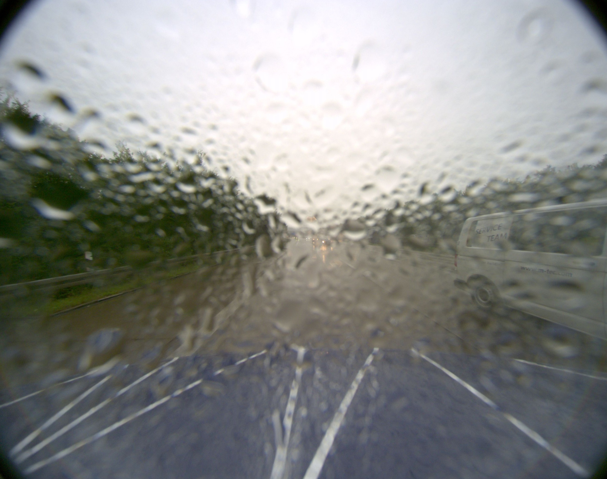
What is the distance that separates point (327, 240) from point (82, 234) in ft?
108

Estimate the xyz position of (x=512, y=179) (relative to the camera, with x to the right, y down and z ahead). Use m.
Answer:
(40.84, -12.25, 41.83)

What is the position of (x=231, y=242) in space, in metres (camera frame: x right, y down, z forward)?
(-9.39, 0.13, 27.37)

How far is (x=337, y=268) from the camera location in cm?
1127

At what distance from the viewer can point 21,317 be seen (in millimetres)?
4534

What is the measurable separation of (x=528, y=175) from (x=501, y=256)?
4948cm

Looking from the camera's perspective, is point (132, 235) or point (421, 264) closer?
point (421, 264)

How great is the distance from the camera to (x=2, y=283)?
6.84 m

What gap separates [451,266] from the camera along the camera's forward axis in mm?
4768

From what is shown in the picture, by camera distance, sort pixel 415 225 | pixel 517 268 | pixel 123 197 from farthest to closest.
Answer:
pixel 415 225
pixel 123 197
pixel 517 268

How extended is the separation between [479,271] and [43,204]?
13.5m

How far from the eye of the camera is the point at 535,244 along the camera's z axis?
3.19 metres

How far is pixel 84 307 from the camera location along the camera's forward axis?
526 centimetres

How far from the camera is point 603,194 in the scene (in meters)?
27.1

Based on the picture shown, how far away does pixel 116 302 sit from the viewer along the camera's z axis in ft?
19.4

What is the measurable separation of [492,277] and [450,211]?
64320 millimetres

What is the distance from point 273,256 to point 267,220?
30714 millimetres

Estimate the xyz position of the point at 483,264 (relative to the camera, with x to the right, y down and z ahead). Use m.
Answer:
(3.37, 0.43, 4.02)

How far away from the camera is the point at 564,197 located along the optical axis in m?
31.2

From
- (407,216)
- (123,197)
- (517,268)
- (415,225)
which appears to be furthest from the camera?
(407,216)

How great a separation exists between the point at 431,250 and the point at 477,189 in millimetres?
59945

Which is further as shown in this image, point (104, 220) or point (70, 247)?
point (104, 220)

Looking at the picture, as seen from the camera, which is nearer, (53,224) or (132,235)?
(53,224)
